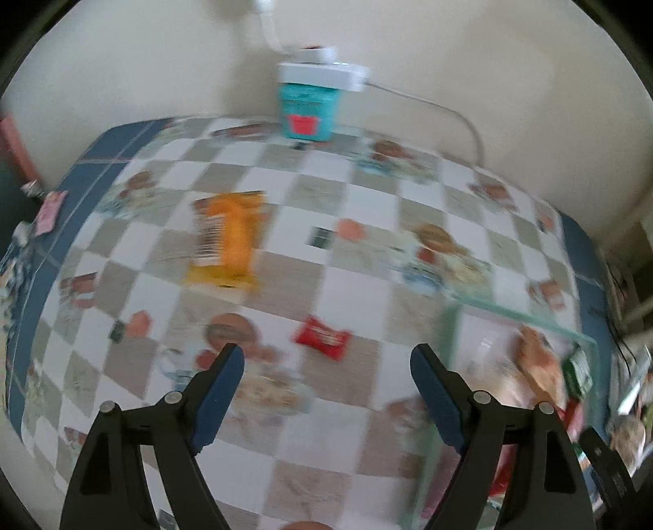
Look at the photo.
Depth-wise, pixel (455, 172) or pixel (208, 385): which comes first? pixel (208, 385)
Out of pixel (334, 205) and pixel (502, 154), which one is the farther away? pixel (502, 154)
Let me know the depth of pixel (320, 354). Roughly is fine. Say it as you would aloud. twenty-one centimetres
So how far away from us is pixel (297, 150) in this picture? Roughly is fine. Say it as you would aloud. thirty-two centimetres
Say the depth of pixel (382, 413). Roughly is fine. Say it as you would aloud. nineteen centimetres
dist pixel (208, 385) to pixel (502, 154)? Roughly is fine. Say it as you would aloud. fifty-one centimetres
